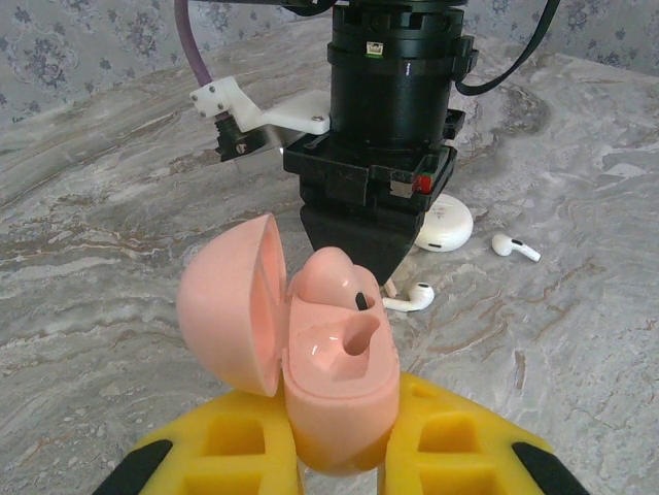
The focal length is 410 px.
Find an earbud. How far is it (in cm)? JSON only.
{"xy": [505, 244], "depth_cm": 27.7}
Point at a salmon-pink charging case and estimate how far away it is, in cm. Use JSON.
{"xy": [252, 329], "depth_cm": 6.2}
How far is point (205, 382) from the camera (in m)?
0.22
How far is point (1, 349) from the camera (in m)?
0.23
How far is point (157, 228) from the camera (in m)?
0.30
